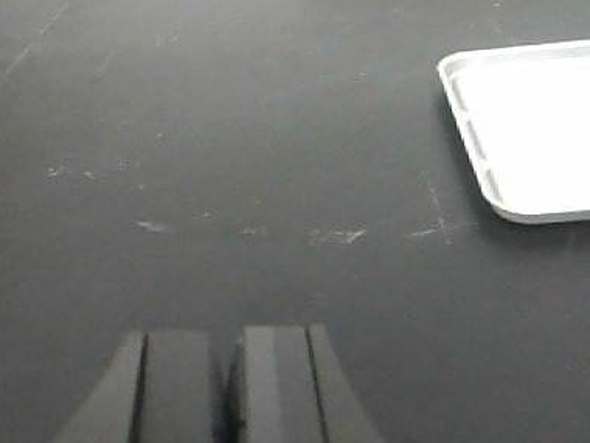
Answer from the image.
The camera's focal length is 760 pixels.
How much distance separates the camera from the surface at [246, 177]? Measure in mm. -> Its depth is about 380 millimeters.
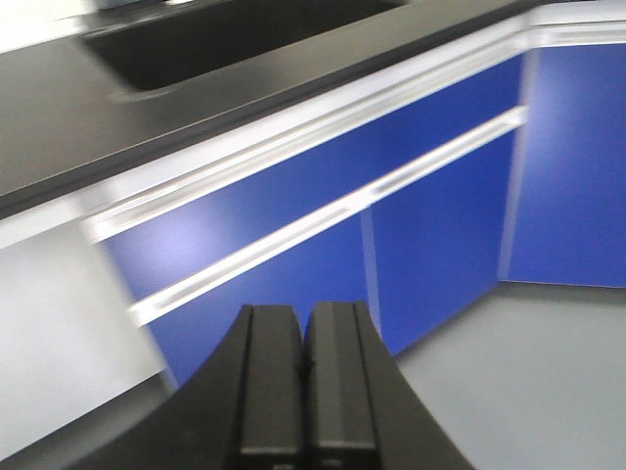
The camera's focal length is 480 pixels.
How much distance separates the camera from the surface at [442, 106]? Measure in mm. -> Its depth is about 784 millimeters.
